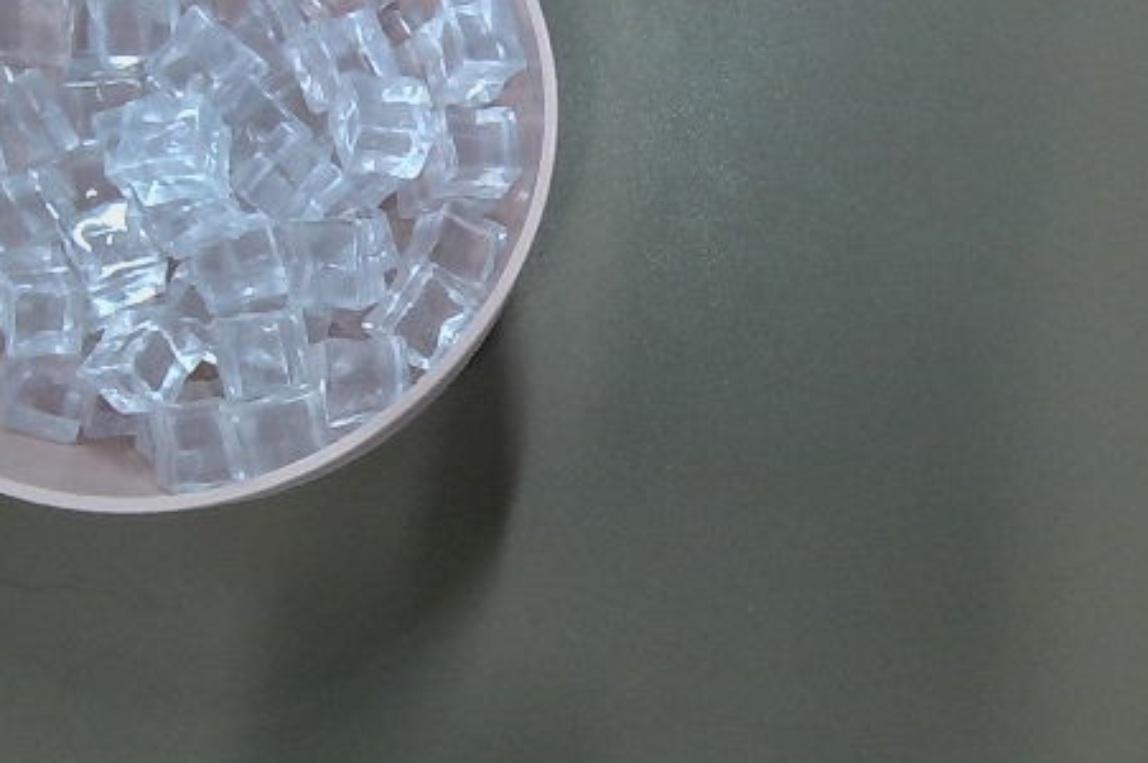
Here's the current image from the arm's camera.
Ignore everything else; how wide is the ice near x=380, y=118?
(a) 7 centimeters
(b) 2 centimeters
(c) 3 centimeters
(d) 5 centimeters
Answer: c
